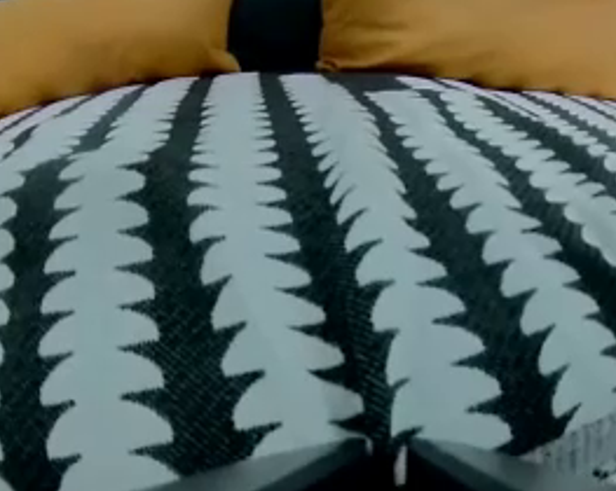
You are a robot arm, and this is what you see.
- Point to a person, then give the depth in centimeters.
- I don't see the person anywhere in the frame.
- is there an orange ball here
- No
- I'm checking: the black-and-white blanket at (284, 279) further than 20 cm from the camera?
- No
